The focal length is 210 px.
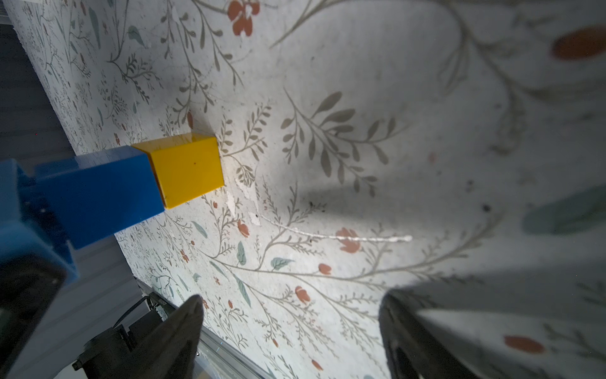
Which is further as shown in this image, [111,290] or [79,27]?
[111,290]

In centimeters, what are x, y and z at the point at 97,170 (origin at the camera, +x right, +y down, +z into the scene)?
(-8.8, -0.7, 9.5)

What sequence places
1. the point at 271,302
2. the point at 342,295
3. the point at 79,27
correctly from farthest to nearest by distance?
1. the point at 79,27
2. the point at 271,302
3. the point at 342,295

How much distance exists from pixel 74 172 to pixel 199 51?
0.081m

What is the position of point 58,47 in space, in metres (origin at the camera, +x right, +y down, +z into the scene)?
(-0.350, -0.192, 0.315)

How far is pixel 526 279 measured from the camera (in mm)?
61

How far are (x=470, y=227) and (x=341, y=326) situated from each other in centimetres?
8.6

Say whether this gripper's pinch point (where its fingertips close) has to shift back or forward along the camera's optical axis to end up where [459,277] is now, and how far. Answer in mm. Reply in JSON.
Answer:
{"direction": "back", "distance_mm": 23}

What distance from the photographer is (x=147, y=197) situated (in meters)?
0.113

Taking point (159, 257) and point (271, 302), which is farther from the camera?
point (159, 257)

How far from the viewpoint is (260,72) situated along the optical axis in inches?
3.81

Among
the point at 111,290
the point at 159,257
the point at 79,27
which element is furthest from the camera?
the point at 111,290

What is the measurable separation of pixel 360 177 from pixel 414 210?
22mm

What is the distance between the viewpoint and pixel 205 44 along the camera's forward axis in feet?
0.372

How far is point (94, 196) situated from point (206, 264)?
143mm

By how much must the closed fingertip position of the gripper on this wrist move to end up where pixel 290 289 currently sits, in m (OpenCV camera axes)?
(-0.003, 0.012, 0.044)

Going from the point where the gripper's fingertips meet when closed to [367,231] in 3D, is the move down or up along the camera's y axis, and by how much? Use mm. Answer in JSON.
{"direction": "up", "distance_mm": 33}

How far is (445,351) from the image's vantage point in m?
0.066

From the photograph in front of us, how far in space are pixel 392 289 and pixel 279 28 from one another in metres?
0.110

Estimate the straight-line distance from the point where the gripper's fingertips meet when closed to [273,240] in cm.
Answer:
4.4

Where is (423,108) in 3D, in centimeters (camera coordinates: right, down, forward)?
(3.9, -2.1, 6.3)

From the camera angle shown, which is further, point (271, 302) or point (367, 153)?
point (271, 302)

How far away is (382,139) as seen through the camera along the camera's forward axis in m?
0.073

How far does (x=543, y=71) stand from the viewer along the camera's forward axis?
0.156 ft

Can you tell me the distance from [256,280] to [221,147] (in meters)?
0.097

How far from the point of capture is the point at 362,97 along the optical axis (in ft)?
0.240

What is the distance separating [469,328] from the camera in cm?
7.6
